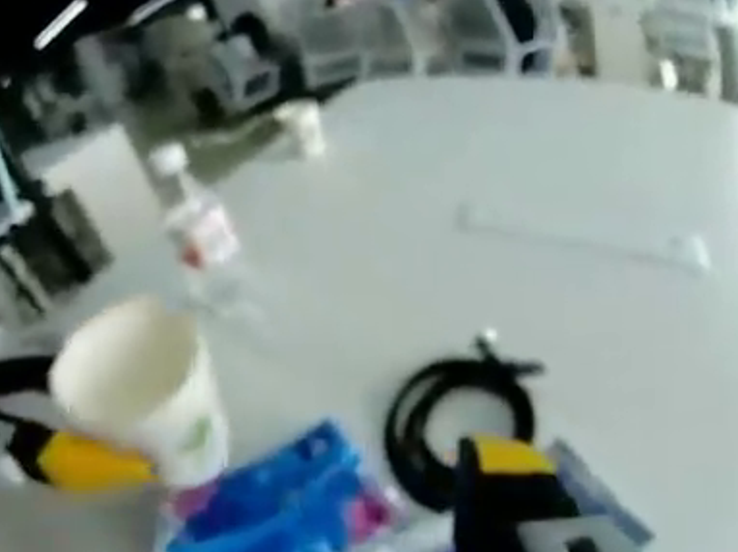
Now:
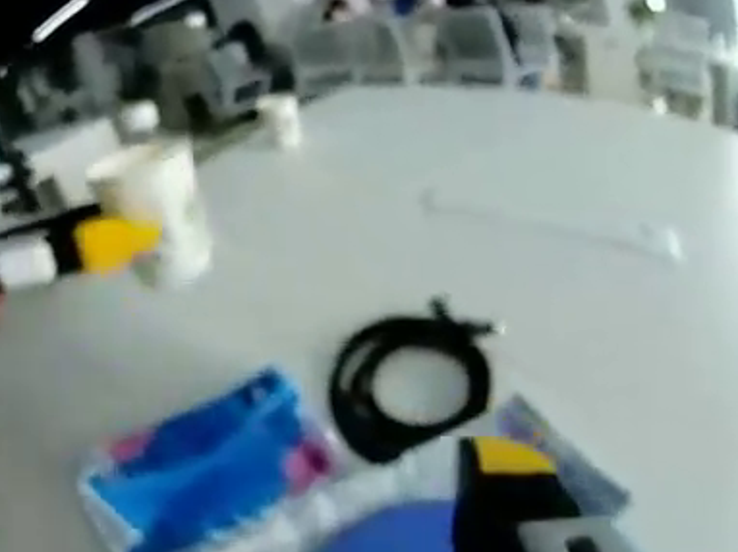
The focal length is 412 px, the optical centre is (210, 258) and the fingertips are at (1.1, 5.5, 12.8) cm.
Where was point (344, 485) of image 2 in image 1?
[405, 536]
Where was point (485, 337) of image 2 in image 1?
[528, 377]
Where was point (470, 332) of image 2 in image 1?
[514, 372]
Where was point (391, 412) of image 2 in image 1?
[443, 457]
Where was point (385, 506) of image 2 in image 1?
out of view
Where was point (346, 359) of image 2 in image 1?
[399, 406]
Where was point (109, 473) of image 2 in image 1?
[182, 537]
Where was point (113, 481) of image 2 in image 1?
[188, 546]
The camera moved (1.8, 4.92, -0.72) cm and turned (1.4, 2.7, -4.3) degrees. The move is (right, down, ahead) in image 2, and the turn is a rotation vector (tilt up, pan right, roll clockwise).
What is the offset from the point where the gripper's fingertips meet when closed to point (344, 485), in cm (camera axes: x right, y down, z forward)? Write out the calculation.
Same point in image 1: (405, 536)
Lens distortion: too large to triangulate
Estimated depth ≈ 17.1 cm
Right of the camera ≈ 6.6 cm
Down from the camera ≈ 11.1 cm
Offset = (right, down, depth) - fingertips = (6.6, 11.1, 17.1) - (1.1, 5.5, 12.8) = (5.5, 5.6, 4.3) cm
Would closing now pinch that exact spot? no
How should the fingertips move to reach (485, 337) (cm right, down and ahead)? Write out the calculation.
Same point in image 1: (528, 377)
Lens distortion: too large to triangulate
Estimated depth ≈ 23.3 cm
Right of the camera ≈ 18.8 cm
Down from the camera ≈ 5.5 cm
Offset = (right, down, depth) - fingertips = (18.8, 5.5, 23.3) - (1.1, 5.5, 12.8) = (17.7, 0.0, 10.5) cm
Would closing now pinch that exact spot? no
